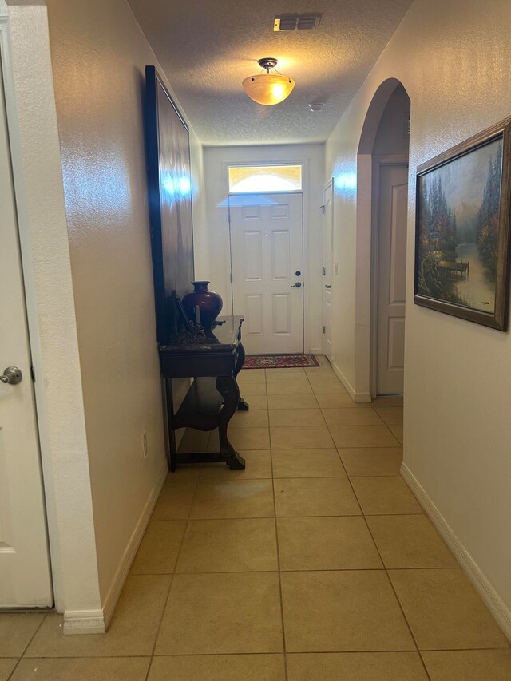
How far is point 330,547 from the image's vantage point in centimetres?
219

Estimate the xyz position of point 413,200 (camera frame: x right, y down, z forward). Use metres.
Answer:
(0.83, -0.73, 2.56)

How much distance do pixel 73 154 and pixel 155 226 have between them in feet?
3.73

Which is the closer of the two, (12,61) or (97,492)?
(12,61)

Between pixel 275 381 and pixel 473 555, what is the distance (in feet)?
10.4

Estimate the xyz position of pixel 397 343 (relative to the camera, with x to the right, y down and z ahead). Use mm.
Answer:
(1263, 28, 4359)

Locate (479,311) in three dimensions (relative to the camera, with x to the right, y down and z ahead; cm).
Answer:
(82, -11, 180)

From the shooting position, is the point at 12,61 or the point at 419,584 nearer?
the point at 12,61

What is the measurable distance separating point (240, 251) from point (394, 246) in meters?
2.24

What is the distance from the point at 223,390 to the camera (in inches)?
115

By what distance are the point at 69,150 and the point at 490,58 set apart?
1449 millimetres

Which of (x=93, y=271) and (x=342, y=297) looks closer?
(x=93, y=271)

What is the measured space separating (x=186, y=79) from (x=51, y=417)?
2.77m

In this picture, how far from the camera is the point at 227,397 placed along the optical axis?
116 inches

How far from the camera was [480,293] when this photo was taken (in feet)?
5.91

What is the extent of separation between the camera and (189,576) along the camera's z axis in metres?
2.01

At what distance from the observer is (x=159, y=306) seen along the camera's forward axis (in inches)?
110

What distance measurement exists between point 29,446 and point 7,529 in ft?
1.11

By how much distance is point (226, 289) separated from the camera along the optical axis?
237 inches

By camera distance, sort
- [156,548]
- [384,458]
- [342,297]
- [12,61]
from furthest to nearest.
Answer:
[342,297]
[384,458]
[156,548]
[12,61]

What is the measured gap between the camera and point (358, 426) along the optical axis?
12.1 ft

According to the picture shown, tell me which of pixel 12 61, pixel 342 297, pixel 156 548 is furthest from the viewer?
pixel 342 297

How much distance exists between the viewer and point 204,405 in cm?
319
